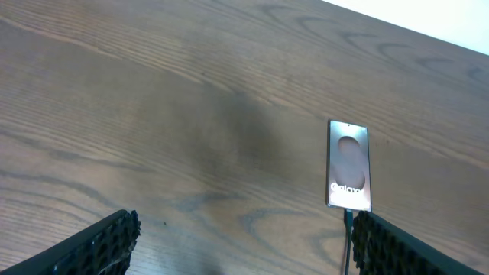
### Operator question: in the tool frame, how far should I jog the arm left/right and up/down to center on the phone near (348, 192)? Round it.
Right 17 cm, then down 19 cm.

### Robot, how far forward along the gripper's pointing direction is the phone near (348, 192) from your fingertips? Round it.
About 27 cm.

